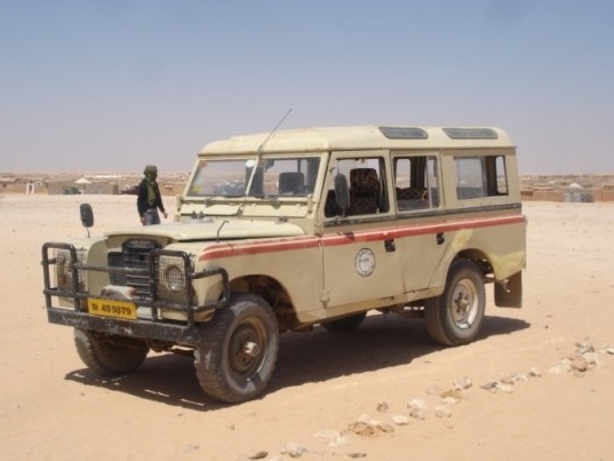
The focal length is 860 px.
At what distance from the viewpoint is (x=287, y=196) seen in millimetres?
8131

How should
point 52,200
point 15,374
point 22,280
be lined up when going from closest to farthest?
point 15,374
point 22,280
point 52,200

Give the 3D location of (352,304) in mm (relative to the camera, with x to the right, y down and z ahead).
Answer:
(437, 710, 8194)

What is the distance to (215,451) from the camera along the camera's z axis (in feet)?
19.5

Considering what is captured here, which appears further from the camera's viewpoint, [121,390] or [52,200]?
[52,200]

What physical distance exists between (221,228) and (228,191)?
1422mm

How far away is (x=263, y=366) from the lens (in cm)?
736

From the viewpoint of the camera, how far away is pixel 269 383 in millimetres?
7910

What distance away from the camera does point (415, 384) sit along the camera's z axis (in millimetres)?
7669

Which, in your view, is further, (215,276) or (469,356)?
(469,356)

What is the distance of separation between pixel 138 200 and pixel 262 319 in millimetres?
5592

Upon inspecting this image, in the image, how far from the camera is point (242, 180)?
8.61 metres

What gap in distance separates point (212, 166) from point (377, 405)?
3336mm

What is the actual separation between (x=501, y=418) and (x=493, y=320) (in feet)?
16.6

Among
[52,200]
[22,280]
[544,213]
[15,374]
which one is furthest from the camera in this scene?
[52,200]

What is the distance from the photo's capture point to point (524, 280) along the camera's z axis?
1495 cm

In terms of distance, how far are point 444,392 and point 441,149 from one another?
3.19 meters

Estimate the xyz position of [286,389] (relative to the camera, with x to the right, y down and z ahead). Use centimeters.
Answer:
(-18, 142, 766)

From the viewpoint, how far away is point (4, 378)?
808 cm

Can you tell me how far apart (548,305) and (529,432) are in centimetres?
647

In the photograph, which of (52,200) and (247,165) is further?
(52,200)

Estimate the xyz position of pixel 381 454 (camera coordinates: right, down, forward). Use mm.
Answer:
(502, 1514, 5800)

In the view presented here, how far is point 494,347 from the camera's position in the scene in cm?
953
